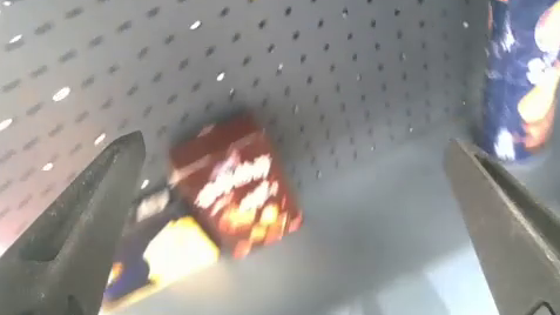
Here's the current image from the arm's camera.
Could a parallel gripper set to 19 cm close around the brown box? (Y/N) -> Y
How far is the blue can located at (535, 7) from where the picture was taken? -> 29.2 cm
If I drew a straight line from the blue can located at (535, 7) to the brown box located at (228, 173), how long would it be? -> 28.0 cm
